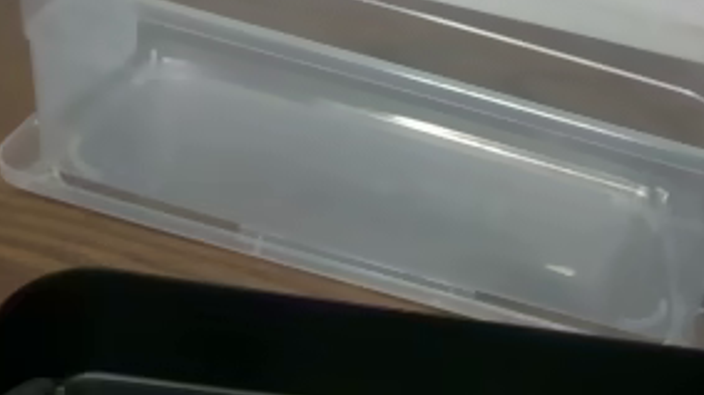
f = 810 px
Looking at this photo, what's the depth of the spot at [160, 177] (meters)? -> Looks like 0.365m.
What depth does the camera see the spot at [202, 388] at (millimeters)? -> Maybe 296mm.
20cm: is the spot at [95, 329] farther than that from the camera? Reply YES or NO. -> YES
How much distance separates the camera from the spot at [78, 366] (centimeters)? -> Roughly 29.3cm.
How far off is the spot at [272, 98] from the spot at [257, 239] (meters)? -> The distance is about 0.066m.
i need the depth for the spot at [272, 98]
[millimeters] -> 327mm or so.
